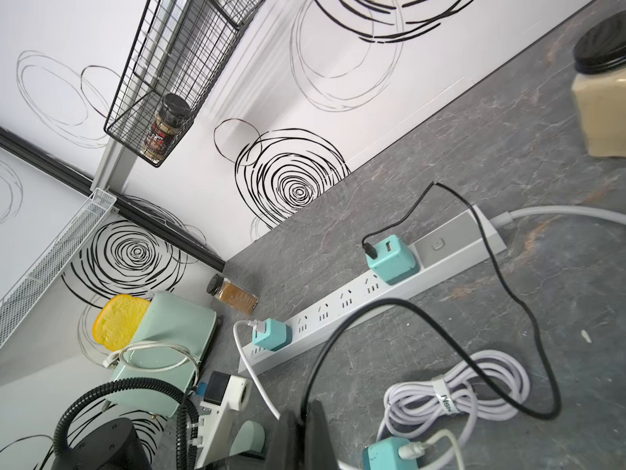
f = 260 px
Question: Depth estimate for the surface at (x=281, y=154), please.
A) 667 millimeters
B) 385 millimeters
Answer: A

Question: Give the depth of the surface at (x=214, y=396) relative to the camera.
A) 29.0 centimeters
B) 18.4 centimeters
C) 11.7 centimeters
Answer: A

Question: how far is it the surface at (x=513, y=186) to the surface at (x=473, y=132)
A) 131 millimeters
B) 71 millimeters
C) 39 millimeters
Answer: A

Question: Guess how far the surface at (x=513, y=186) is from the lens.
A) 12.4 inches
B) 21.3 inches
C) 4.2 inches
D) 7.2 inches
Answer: A

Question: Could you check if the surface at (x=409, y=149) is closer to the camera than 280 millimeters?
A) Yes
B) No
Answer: B

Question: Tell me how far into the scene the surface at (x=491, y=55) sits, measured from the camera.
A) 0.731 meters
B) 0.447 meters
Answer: B

